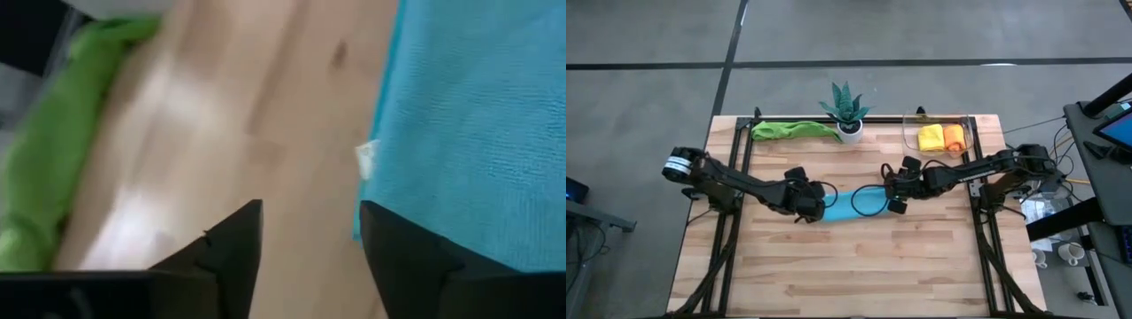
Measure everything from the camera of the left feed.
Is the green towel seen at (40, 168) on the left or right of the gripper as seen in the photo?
The green towel seen at (40, 168)? left.

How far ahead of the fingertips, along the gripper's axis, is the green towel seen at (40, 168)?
It's 142mm.

